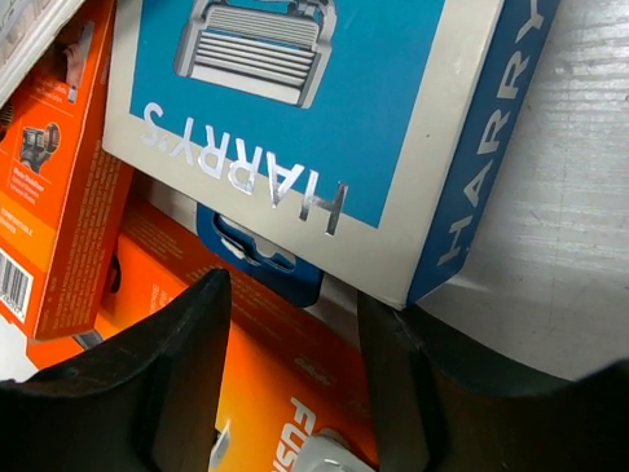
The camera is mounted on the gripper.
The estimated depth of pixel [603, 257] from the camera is 116 millimetres.
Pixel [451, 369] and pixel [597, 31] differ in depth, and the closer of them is pixel [451, 369].
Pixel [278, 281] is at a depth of 152 millimetres.
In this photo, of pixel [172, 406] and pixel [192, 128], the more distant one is pixel [192, 128].
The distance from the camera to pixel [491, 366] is 79 millimetres.
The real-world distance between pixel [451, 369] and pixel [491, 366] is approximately 7 millimetres.
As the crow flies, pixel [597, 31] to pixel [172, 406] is 113 millimetres.
